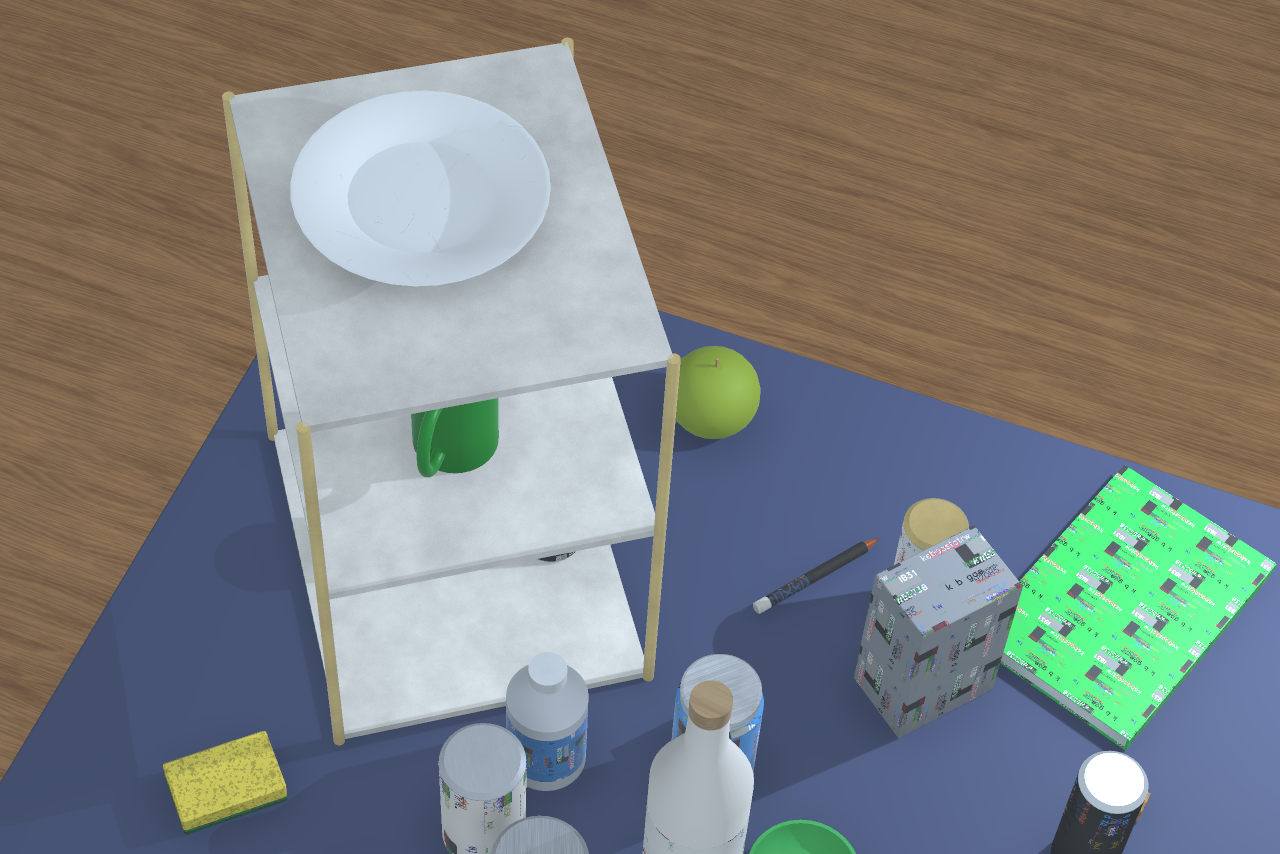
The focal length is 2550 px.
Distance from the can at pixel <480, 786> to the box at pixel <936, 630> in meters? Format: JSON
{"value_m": 0.37}

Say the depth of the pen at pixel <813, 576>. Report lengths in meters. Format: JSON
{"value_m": 2.16}

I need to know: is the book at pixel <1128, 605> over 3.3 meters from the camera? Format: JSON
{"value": false}

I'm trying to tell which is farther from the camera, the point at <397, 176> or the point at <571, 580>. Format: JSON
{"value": "point at <571, 580>"}

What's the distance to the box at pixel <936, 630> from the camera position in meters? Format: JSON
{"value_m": 1.96}

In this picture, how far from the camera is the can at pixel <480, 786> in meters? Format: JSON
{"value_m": 1.91}

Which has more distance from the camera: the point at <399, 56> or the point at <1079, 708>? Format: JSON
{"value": "point at <399, 56>"}

